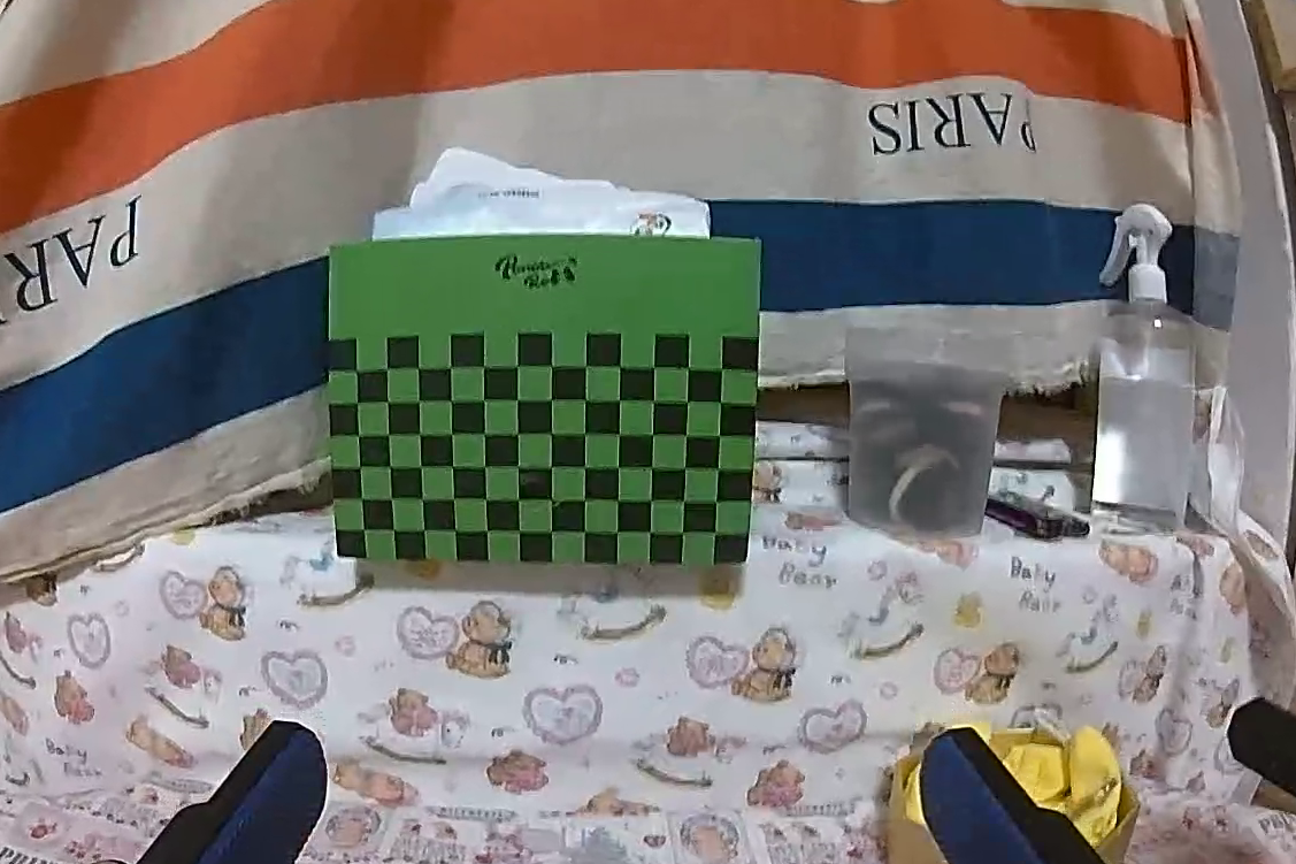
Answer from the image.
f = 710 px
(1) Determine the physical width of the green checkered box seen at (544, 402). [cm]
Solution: 17.2 centimeters
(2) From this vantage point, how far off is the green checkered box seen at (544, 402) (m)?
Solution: 0.267 meters
